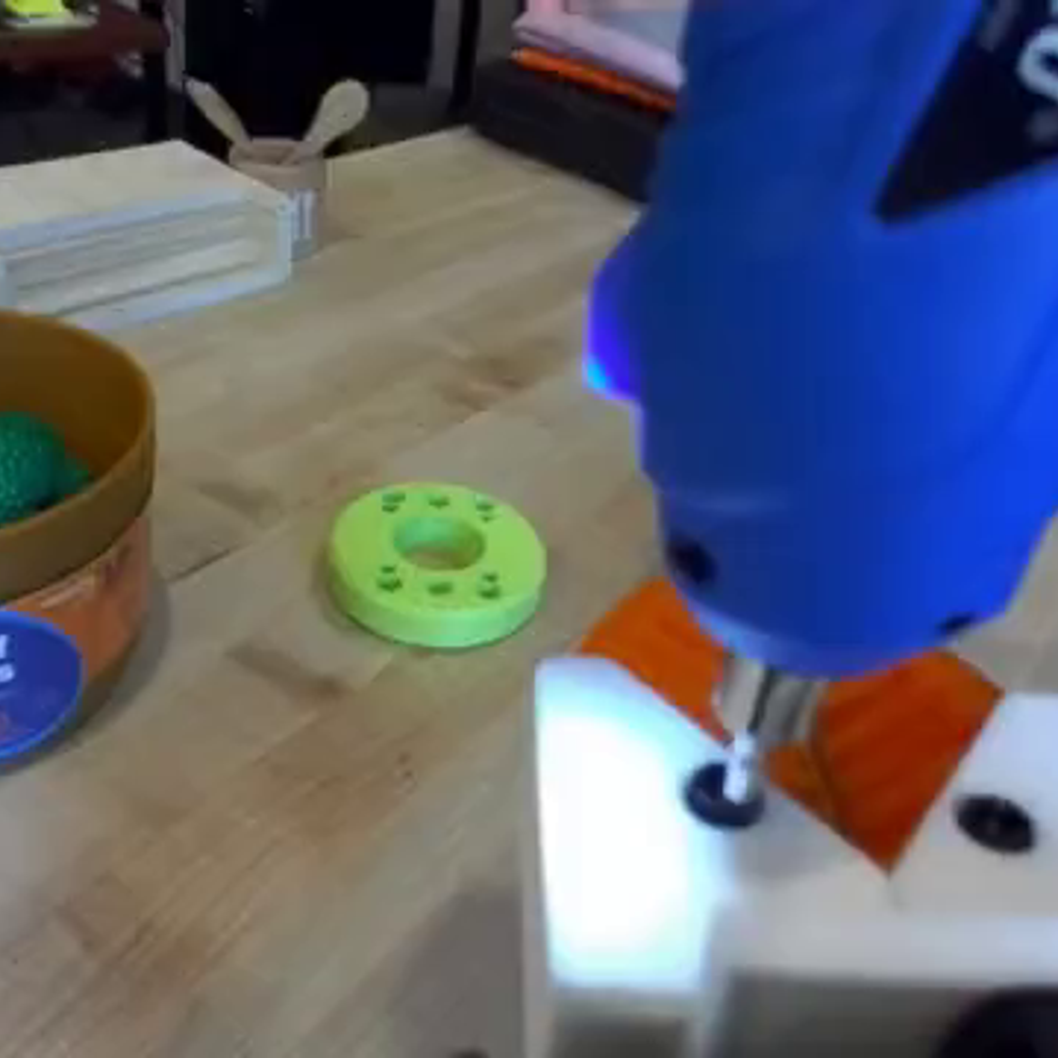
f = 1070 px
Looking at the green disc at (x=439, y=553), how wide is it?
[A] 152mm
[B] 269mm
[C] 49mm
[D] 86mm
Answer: D
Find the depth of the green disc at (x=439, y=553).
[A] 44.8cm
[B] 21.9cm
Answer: A
